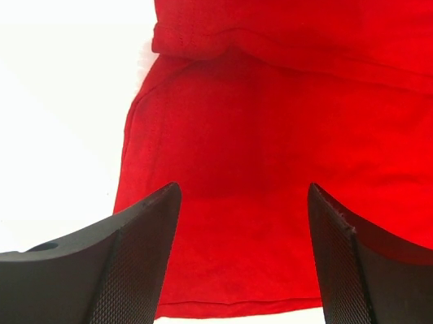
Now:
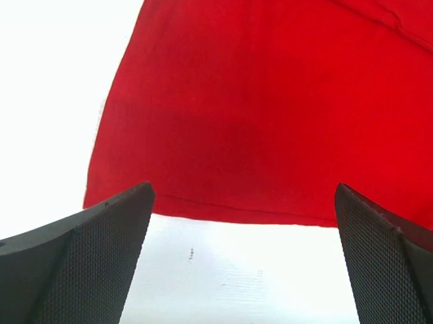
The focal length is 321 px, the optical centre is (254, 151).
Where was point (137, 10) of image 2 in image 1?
[117, 143]
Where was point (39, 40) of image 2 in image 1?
[19, 191]
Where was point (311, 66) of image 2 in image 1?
[337, 163]
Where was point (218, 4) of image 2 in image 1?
[212, 119]
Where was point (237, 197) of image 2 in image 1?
[257, 293]
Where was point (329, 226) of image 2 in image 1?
hidden
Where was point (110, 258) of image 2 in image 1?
on the gripper
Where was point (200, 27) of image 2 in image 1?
[194, 147]
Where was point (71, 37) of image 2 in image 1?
[51, 183]
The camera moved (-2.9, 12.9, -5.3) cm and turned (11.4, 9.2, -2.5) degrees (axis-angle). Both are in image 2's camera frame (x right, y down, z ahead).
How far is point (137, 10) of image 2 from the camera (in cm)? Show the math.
In image 1: (117, 143)
Lens distortion: small
Without the rotation = (117, 143) rotated by (-11.4, -9.2, 2.5) degrees = (47, 202)
Parallax in y = 202 - 10 = 192 px
Pixels from centre = 202 - 151 = 51 px
Depth = (focal length * move down - pixels from centre * move ahead) / parallax = (321 * 12.9 - 51 * (-5.3)) / 192 = (4140.9 - (-270.3)) / 192 = 4411.2 / 192 = 23.0 cm
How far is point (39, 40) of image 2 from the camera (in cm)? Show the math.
In image 1: (19, 191)
Lens distortion: small
Without the rotation = (19, 191) rotated by (-11.4, -9.2, 2.5) degrees = (-90, 256)
Parallax in y = 256 - 40 = 216 px
Pixels from centre = 256 - 151 = 105 px
Depth = (focal length * move down - pixels from centre * move ahead) / parallax = (321 * 12.9 - 105 * (-5.3)) / 216 = (4140.9 - (-556.5)) / 216 = 4697.4 / 216 = 21.7 cm
